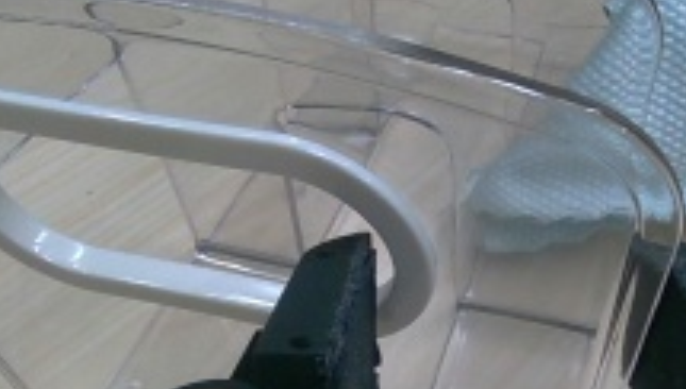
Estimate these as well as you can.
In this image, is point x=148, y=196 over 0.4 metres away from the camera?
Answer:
No
